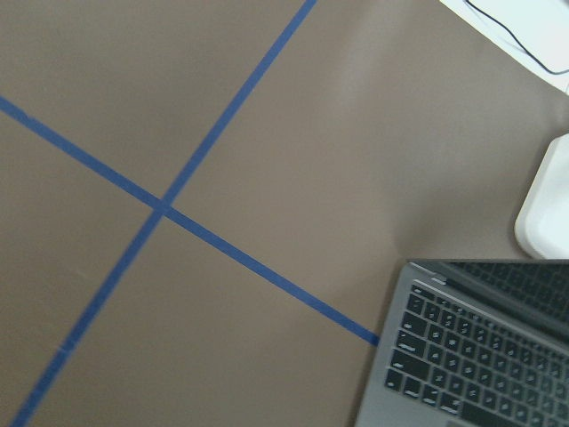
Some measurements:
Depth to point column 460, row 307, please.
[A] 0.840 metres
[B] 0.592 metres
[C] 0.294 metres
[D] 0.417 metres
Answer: D
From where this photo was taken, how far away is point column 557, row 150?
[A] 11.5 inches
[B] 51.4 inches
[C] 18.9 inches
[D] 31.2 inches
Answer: C
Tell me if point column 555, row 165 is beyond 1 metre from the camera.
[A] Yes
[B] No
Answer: B
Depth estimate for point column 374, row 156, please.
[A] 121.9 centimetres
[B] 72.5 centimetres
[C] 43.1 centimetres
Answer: C
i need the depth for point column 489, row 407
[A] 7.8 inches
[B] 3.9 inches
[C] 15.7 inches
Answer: C
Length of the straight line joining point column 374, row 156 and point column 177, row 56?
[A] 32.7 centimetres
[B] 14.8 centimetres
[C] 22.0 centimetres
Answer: C
